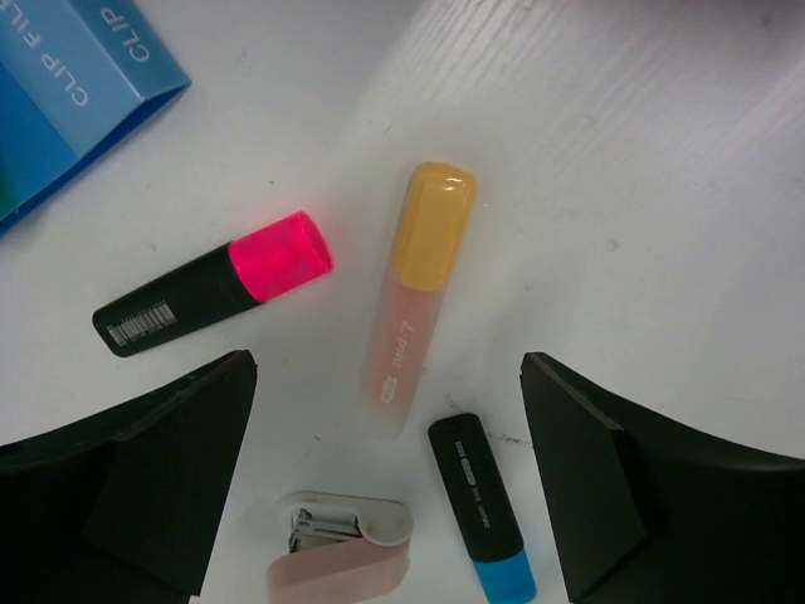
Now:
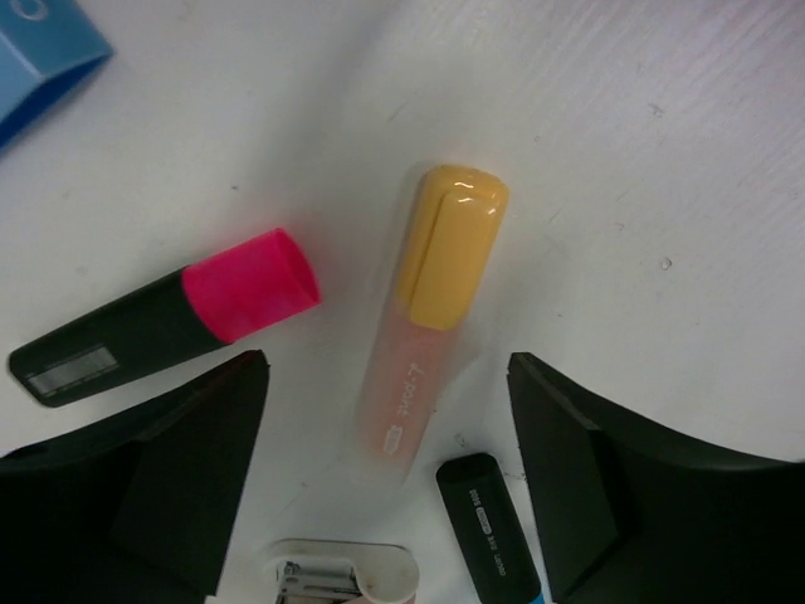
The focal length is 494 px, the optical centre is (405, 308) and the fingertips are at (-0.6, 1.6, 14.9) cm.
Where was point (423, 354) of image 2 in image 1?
[412, 313]
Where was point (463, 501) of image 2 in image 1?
[450, 452]
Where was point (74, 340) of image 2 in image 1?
[144, 298]
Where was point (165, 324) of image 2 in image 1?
[214, 285]
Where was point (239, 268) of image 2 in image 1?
[272, 240]
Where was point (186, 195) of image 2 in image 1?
[235, 187]
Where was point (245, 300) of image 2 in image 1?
[276, 267]
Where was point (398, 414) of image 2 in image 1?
[393, 366]
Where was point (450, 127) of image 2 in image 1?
[433, 135]
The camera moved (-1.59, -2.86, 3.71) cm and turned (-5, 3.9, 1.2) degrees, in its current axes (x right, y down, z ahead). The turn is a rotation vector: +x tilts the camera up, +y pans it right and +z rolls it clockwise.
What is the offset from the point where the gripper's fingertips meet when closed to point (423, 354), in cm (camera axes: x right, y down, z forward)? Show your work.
Match in image 1: (412, 313)
Lens distortion: small
With the camera's turn undone = (412, 313) rotated by (5, -3.9, -1.2) degrees = (378, 270)
Parallax in y = 270 - 354 = -84 px
Pixels from centre = 270 - 308 = -38 px
Depth = (focal length × move down - pixels from centre × move ahead) / parallax = (494 × (-2.86) - (-38) × 3.71) / (-84) = (-1412.84 - (-140.98)) / (-84) = -1271.86 / (-84) = 15.1 cm
Right of the camera = (x - centre x) × depth / focal length = (423 - 405) × 15.1 / 494 = 0.6 cm
Down from the camera = (y - centre y) × depth / focal length = (354 - 308) × 15.1 / 494 = 1.4 cm
Offset = (right, down, depth) - fingertips = (0.6, 1.4, 15.1) - (-0.6, 1.6, 14.9) = (1.2, -0.2, 0.2) cm
Is that point where the fingertips would close? yes
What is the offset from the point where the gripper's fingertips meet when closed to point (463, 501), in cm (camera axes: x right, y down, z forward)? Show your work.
Match in image 1: (450, 452)
Lens distortion: small
With the camera's turn undone = (450, 452) rotated by (5, -3.9, -1.2) degrees = (418, 405)
Parallax in y = 405 - 501 = -96 px
Pixels from centre = 405 - 308 = 97 px
Depth = (focal length × move down - pixels from centre × move ahead) / parallax = (494 × (-2.86) - 97 × 3.71) / (-96) = (-1412.84 - 359.87) / (-96) = -1772.71 / (-96) = 18.5 cm
Right of the camera = (x - centre x) × depth / focal length = (463 - 405) × 18.5 / 494 = 2.2 cm
Down from the camera = (y - centre y) × depth / focal length = (501 - 308) × 18.5 / 494 = 7.2 cm
Offset = (right, down, depth) - fingertips = (2.2, 7.2, 18.5) - (-0.6, 1.6, 14.9) = (2.8, 5.6, 3.6) cm
Is that point where the fingertips would close? no
